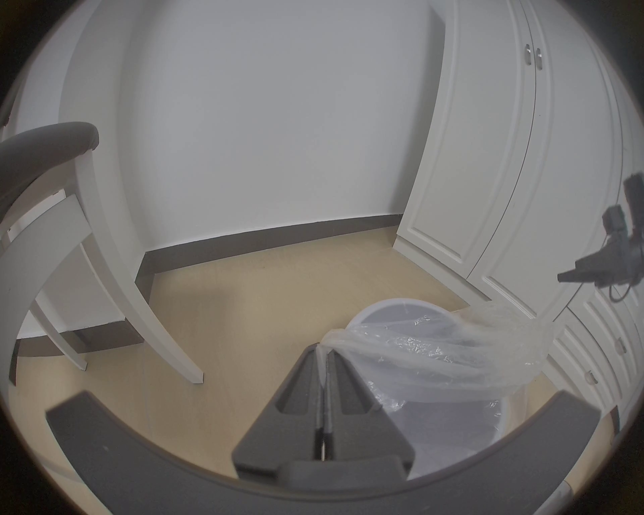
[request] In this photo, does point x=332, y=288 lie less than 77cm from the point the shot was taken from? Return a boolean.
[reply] True
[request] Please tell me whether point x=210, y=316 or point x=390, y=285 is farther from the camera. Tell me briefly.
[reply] Point x=390, y=285 sits farther back.
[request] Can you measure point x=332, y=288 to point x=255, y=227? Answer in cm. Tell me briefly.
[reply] approx 37cm
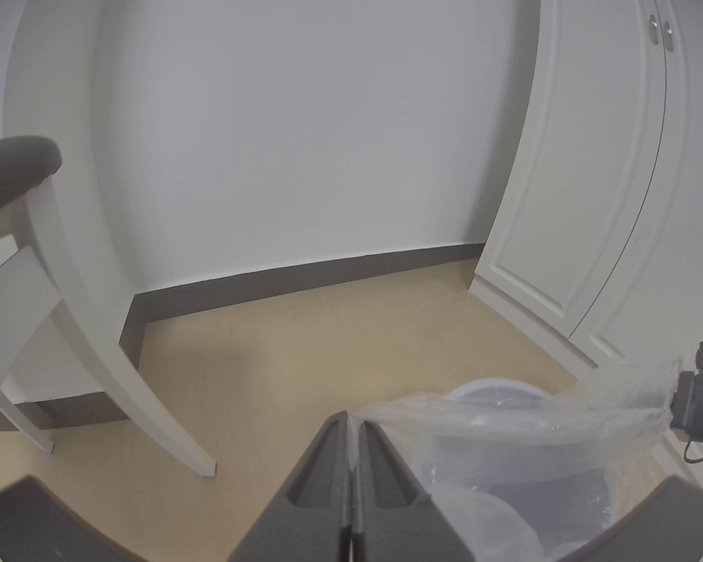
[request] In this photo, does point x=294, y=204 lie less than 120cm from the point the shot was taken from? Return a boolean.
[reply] True
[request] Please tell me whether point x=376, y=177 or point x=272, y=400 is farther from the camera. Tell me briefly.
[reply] Point x=376, y=177 sits farther back.
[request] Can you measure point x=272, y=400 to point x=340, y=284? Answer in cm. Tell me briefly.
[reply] approx 45cm
